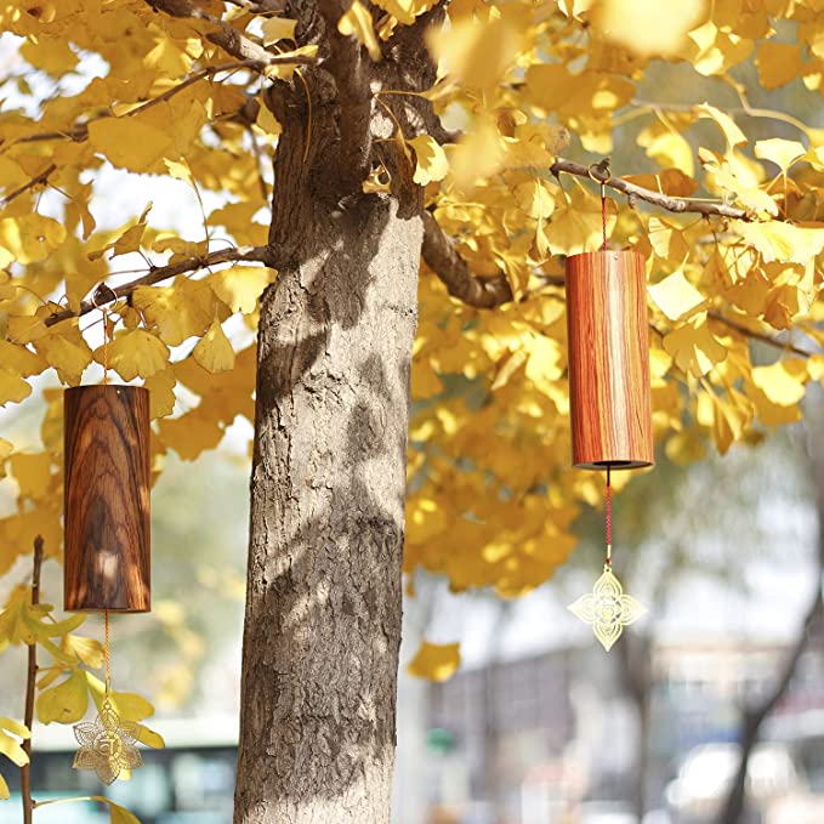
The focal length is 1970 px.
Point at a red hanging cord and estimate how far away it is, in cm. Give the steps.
Location: (609, 518)
Endpoints: (608, 464), (609, 564)
Apparent span = √((609 - 608)² + (564 - 464)²) = 100 px
Actual span ≈ 7.4 cm
Depth = focal length · actual span / apparent span = 1970 · 7.4 / 100 = 145.8 cm
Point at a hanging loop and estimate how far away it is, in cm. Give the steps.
Location: (602, 182)
Endpoints: (600, 160), (606, 250)
Apparent span = √((606 - 600)² + (250 - 160)²) = 90 px
Actual span ≈ 6.8 cm
Depth = focal length · actual span / apparent span = 1970 · 6.8 / 90 = 148.8 cm
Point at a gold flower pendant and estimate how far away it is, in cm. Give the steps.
Location: (107, 745)
Endpoints: (103, 700), (112, 782)
Apparent span = √((112 - 103)² + (782 - 700)²) = 82 px
Actual span ≈ 6.2 cm
Depth = focal length · actual span / apparent span = 1970 · 6.2 / 82 = 149.0 cm
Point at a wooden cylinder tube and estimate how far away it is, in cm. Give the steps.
Location: (107, 498)
Endpoints: (107, 386), (107, 607)
Apparent span = 607 - 386 = 221 px
Actual span ≈ 16.3 cm
Depth = focal length · actual span / apparent span = 1970 · 16.3 / 221 = 145.3 cm
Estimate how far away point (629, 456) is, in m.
1.418
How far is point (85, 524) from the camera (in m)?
1.442
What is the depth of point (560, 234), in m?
1.502
